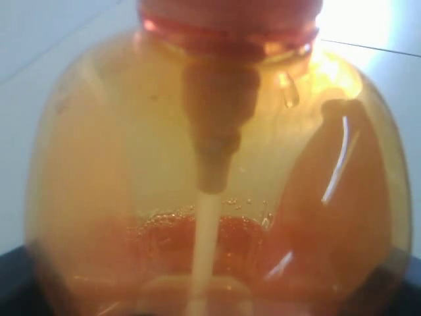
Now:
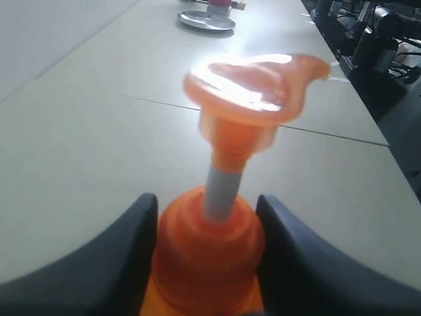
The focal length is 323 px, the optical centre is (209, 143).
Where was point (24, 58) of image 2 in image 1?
out of view
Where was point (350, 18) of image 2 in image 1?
out of view
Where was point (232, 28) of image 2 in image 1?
out of view
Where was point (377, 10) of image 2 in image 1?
out of view
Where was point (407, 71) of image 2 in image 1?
out of view
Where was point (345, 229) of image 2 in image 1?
out of view
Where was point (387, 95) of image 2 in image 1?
out of view
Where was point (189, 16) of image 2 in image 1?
out of view
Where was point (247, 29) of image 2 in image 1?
out of view
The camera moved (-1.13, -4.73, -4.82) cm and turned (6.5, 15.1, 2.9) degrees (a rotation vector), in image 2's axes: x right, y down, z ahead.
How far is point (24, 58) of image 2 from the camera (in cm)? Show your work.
Match in image 1: out of view, so can't triangulate
Estimated depth ≈ 56.8 cm
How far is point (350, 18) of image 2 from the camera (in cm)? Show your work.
Match in image 1: out of view, so can't triangulate
Estimated depth ≈ 132.5 cm
